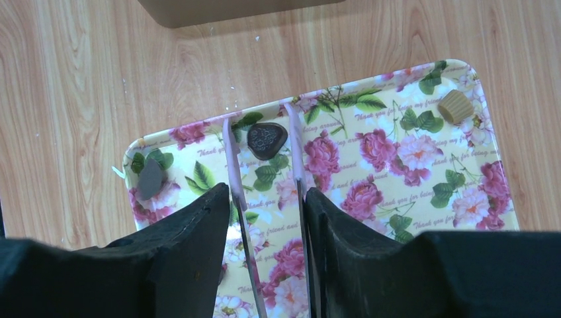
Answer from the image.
**How far apart sideways are the gripper tips and the glossy floral tray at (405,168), and in what direction?
(A) right 0.114 metres (B) left 0.114 metres**
A

